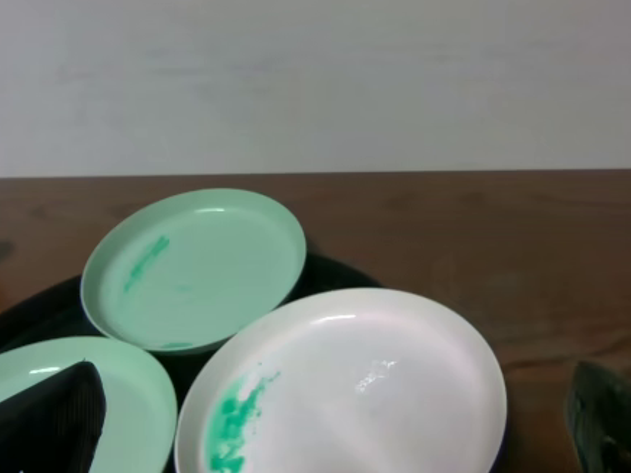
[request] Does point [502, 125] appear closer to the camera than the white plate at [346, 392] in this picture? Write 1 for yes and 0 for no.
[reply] 0
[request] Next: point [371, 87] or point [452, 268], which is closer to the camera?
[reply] Point [452, 268]
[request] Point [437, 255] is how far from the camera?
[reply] Approx. 17.2 in
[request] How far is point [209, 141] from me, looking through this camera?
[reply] Approx. 24.1 in
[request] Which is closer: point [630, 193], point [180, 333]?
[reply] Point [180, 333]
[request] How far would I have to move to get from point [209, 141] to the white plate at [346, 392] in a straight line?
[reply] Approx. 16.7 in
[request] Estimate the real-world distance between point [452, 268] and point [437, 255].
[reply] Approx. 1.0 in
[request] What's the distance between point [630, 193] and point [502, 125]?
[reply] Approx. 6.3 in
